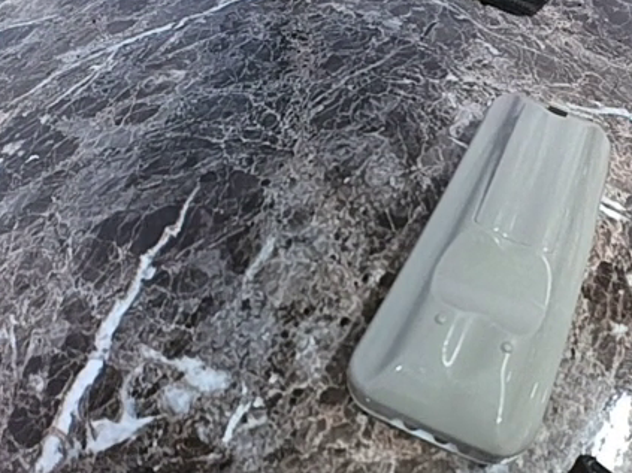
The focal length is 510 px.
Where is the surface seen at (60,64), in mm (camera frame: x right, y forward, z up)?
(-131, 230, 86)

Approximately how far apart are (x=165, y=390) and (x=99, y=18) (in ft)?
0.731

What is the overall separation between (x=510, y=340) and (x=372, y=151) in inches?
3.67

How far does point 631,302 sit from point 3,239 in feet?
0.714

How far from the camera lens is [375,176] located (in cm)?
17.7

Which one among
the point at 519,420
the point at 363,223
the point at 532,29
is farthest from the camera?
the point at 532,29

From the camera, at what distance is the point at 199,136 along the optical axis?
19.2cm

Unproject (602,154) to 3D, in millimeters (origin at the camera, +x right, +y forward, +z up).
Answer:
(99, 157, 28)

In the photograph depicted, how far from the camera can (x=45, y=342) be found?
0.140 meters

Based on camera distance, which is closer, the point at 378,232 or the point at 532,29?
the point at 378,232

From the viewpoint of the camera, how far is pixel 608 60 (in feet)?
0.747

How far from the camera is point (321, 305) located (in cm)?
14.7

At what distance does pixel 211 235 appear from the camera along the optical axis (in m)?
0.163

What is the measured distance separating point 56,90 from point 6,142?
3.7 cm

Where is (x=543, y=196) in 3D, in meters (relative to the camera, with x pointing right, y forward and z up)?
(0.067, 0.140, 0.012)

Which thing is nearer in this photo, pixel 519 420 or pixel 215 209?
pixel 519 420

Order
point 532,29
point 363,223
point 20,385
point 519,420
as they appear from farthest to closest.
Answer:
1. point 532,29
2. point 363,223
3. point 20,385
4. point 519,420

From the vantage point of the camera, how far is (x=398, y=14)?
248mm

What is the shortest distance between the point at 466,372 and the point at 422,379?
0.011m

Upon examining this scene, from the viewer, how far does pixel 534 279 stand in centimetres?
12.4

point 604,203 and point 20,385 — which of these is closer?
point 20,385

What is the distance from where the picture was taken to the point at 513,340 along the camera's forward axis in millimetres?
115

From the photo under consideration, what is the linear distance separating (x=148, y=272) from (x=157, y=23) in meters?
0.159
